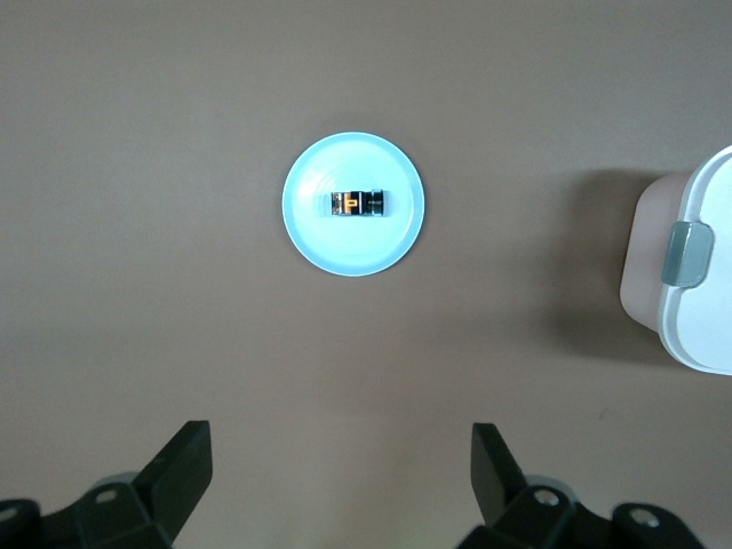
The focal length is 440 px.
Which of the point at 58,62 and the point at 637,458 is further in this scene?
the point at 637,458

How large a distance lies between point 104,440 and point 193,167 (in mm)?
427

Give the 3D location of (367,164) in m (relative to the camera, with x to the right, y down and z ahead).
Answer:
(-0.003, -0.150, 0.578)

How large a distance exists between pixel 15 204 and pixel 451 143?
1.976 feet

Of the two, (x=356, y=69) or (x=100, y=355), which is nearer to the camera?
(x=356, y=69)

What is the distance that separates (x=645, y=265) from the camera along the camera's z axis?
52.5 centimetres

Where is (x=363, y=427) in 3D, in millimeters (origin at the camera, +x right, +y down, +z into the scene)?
(-10, 214, 641)

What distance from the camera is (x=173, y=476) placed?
122 mm

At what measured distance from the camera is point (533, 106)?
0.570m

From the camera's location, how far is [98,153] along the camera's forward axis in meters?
0.595

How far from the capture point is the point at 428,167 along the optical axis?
0.586 metres

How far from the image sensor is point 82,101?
1.921 feet

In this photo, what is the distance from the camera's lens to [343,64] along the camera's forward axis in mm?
570

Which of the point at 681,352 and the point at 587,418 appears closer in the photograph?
the point at 681,352

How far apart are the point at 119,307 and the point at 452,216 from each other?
48.3 centimetres

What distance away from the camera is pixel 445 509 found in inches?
25.83

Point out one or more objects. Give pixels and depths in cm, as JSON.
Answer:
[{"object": "lidded box", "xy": [698, 276], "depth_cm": 44.0}]

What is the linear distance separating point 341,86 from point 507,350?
421mm
